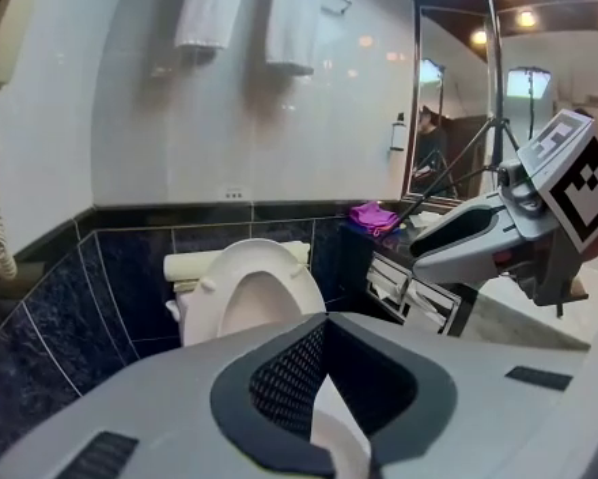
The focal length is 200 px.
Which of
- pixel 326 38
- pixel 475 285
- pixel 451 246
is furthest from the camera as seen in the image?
pixel 326 38

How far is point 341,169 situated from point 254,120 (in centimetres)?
35.1

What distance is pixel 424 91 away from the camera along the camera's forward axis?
738 mm

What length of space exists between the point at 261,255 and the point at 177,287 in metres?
0.249

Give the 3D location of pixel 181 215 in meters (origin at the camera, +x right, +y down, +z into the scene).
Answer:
(-0.336, -0.060, 0.554)

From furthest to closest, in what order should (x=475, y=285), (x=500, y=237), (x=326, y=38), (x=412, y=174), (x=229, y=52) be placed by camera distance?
(x=412, y=174)
(x=326, y=38)
(x=229, y=52)
(x=475, y=285)
(x=500, y=237)

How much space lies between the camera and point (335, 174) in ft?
2.330

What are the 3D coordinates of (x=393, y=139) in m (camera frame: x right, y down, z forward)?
(0.383, -0.406, 0.720)

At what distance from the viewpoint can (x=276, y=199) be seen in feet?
2.149

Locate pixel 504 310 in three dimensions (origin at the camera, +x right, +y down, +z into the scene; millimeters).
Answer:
(422, 169, 304)

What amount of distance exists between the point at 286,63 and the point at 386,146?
53.7 cm

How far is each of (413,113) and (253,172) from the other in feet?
2.588

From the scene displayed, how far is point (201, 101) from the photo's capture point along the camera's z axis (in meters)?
0.460

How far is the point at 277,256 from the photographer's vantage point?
49.3cm

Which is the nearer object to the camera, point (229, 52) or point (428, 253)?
point (428, 253)

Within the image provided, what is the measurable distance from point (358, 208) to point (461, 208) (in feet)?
1.982

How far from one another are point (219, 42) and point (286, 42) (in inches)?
6.90

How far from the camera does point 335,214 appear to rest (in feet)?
2.527

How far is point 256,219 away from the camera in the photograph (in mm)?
650

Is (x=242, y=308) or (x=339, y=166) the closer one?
(x=242, y=308)

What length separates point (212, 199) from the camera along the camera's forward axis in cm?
57.5

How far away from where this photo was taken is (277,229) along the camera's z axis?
69.5cm

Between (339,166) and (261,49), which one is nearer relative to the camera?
(261,49)
